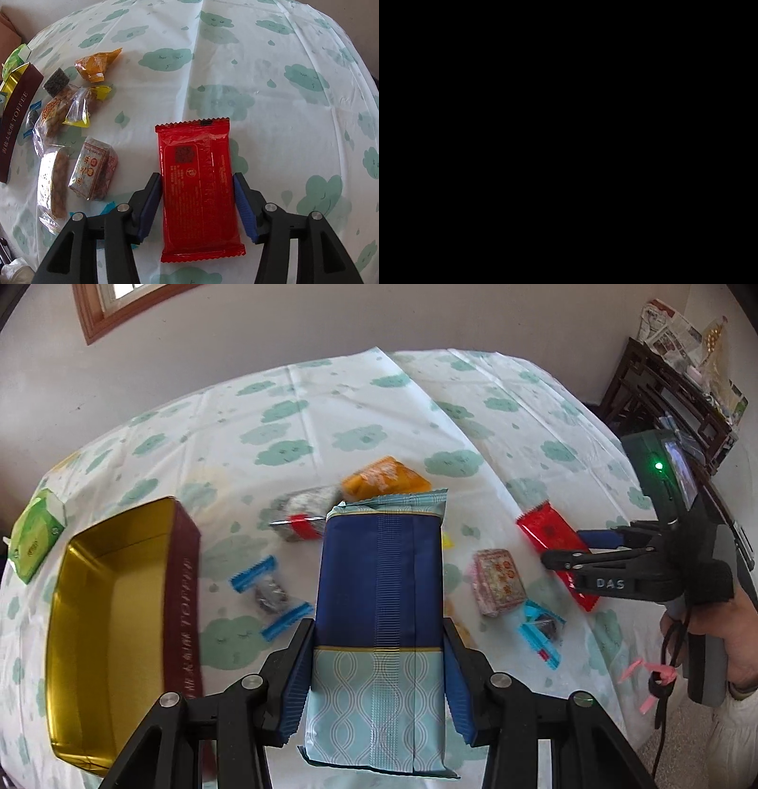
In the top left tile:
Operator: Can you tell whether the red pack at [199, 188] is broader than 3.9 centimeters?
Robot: Yes
